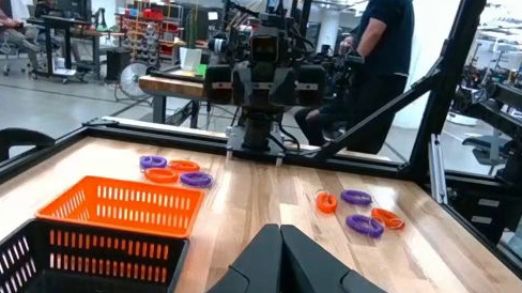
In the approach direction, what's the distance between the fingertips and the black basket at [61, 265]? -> approx. 200 mm
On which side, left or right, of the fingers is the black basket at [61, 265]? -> left
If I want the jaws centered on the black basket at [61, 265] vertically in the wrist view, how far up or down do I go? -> 141 mm down
